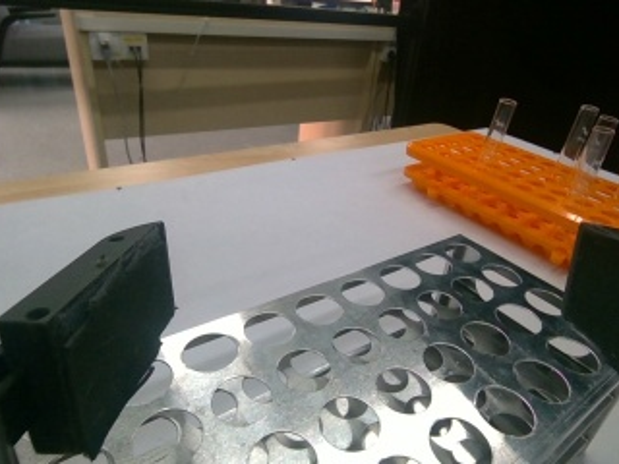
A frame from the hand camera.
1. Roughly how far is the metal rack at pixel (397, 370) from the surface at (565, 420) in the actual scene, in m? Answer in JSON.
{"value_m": 0.057}
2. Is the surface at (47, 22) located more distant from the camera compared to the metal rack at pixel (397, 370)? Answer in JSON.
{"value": true}
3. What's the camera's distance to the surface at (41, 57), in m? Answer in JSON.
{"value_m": 3.534}
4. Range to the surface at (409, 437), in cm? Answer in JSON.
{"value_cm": 12.5}
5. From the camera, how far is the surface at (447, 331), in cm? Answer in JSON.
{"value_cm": 16.6}
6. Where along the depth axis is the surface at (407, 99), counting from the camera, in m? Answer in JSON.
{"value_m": 1.560}
